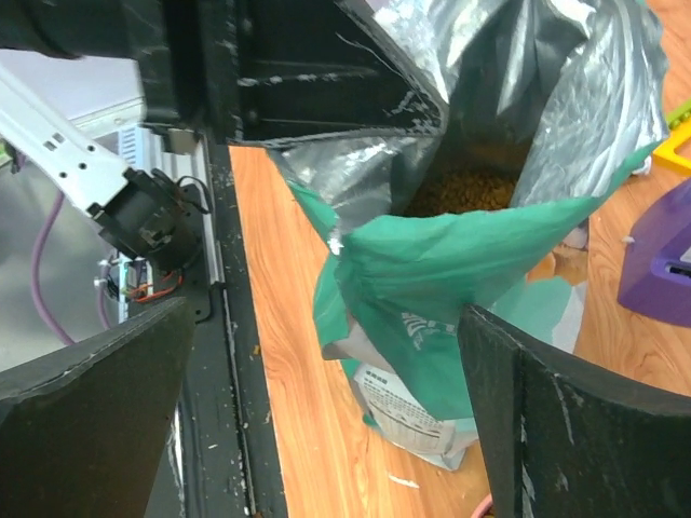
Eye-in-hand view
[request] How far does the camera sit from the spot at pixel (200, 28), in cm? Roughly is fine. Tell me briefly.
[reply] Maybe 14 centimeters.
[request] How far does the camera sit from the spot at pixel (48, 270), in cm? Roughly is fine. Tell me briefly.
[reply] Maybe 61 centimeters.
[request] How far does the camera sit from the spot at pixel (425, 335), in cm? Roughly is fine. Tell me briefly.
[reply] Maybe 17 centimeters.
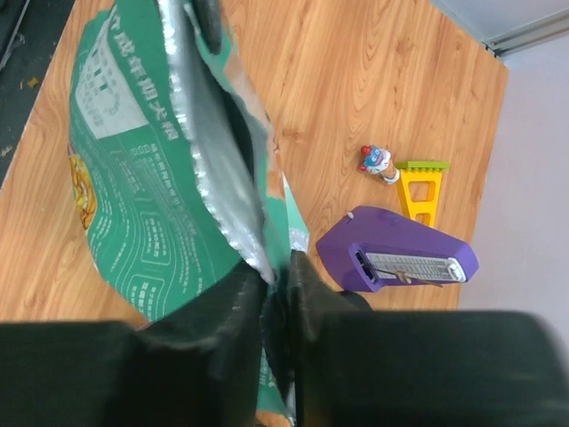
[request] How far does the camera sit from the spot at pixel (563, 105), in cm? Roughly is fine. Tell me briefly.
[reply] Maybe 64 centimeters.
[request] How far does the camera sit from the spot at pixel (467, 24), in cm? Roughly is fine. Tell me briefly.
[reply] Maybe 73 centimeters.
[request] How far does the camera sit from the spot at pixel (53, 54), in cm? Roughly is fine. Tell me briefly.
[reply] Maybe 40 centimeters.
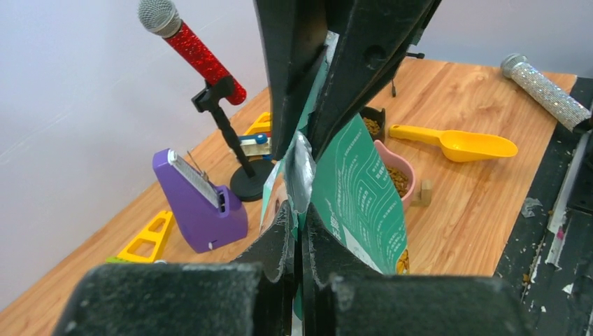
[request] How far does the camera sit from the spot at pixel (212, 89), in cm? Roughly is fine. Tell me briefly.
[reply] Maybe 50 centimeters.
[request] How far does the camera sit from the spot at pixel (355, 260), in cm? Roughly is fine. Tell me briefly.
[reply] Maybe 8 centimeters.
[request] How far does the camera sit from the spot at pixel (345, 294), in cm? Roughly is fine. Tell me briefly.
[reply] Maybe 3 centimeters.
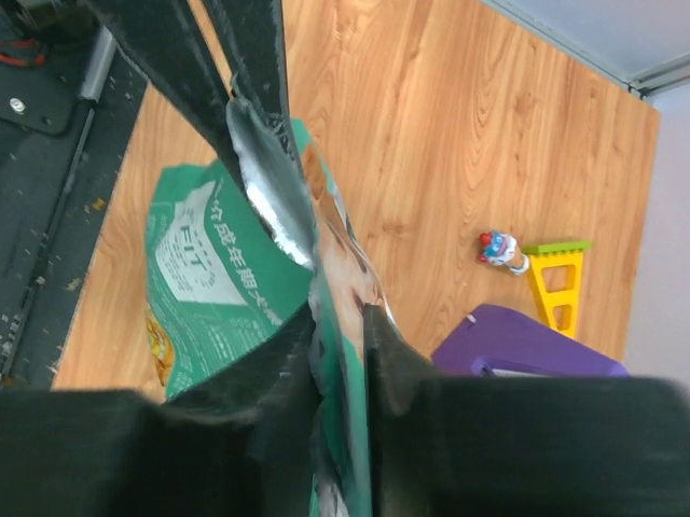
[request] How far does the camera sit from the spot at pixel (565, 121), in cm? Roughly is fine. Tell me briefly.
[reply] Maybe 64 centimeters.
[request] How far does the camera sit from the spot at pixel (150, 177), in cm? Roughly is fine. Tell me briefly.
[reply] Maybe 43 centimeters.
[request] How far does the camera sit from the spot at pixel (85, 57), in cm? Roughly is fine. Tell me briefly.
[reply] Maybe 41 centimeters.
